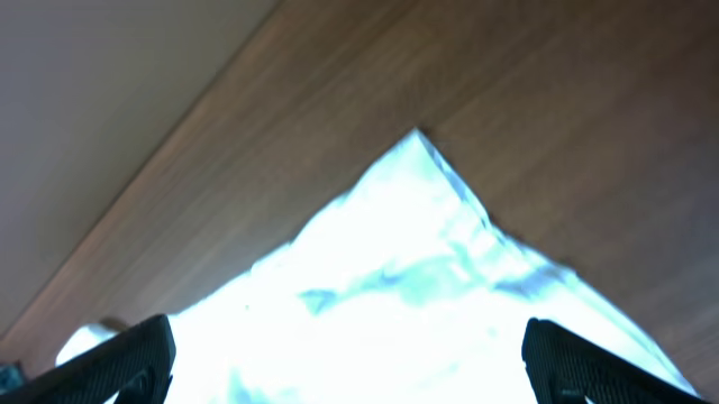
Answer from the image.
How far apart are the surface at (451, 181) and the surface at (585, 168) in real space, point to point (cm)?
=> Close to 11.6 centimetres.
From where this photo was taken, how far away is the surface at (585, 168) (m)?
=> It's about 0.316 metres away.
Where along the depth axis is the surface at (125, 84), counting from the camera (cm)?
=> Roughly 39.3 centimetres from the viewpoint.
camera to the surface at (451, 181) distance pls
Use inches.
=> Maybe 14.1 inches.
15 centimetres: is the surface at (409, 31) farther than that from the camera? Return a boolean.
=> True
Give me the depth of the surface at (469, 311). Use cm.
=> It's roughly 34.8 centimetres from the lens.
